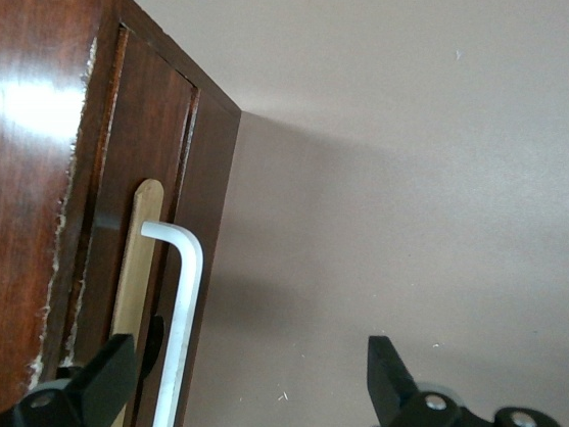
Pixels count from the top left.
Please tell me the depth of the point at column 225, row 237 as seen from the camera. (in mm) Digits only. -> 350
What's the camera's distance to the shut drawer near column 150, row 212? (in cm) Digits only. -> 19.9
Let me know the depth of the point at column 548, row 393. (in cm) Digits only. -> 31.9
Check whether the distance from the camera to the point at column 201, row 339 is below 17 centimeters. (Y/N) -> N
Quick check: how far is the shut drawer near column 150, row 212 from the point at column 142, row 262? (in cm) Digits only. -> 2.5
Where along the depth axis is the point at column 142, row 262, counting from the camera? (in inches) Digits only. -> 7.9
